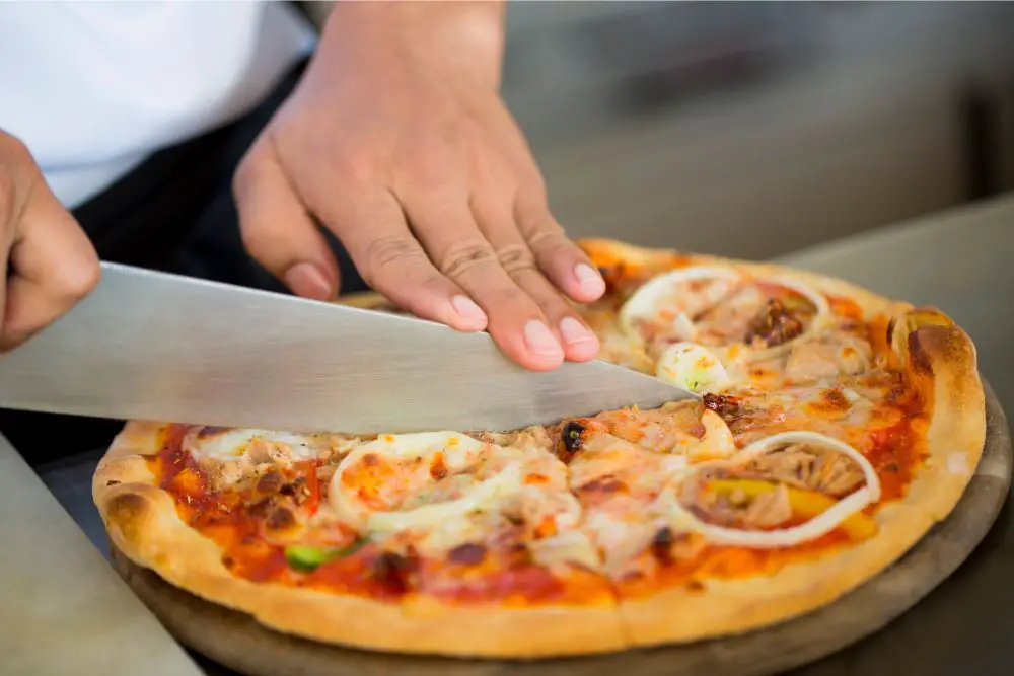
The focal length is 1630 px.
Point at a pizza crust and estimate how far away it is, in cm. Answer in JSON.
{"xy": [604, 622], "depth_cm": 49.3}
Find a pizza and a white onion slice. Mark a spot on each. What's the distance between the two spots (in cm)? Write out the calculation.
Pizza: pixel (586, 489), depth: about 55.4 cm
White onion slice: pixel (782, 534), depth: about 51.3 cm
Offset across the image: about 6.1 cm
Depth offset = 55.4 - 51.3 = 4.1 cm
Total distance = sqrt(offset across the image^2 + depth offset^2) = sqrt(6.1^2 + 4.1^2) = 7.3 cm
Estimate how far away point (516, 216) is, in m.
0.681
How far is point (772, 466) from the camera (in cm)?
55.3
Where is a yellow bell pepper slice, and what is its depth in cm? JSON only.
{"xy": [801, 503], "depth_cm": 53.2}
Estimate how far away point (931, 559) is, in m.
0.523
